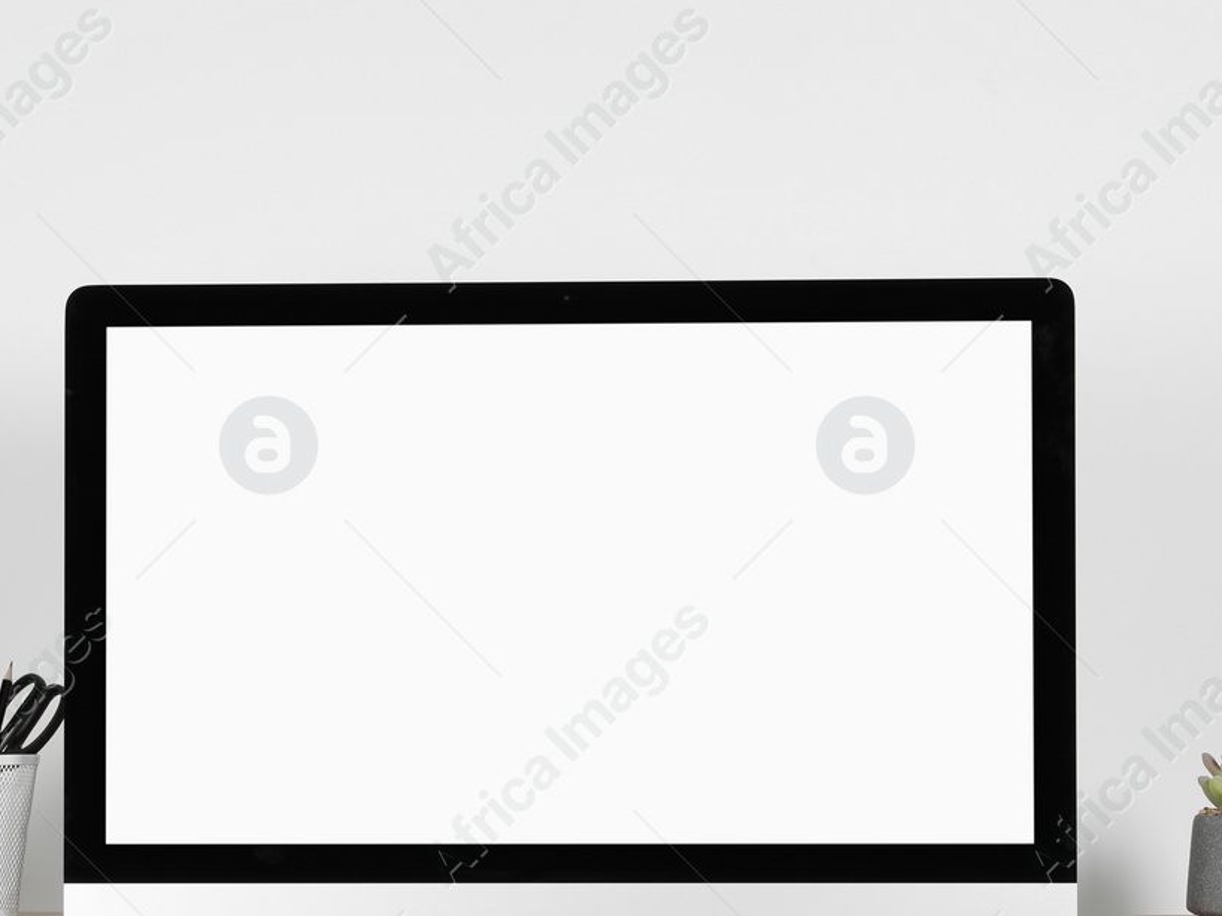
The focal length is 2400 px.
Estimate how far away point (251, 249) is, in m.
1.806
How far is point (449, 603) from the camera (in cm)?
154.3
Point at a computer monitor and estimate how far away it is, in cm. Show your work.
Location: (572, 640)
Opposite edges: (70, 633), (1073, 633)
Size in the image = 1073 - 70 = 1003 px
Physical size: about 64.3 cm
Depth = focal length * physical size / size in the image = 2400 * 64.3 / 1003 = 153.9 cm
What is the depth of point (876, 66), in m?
1.796
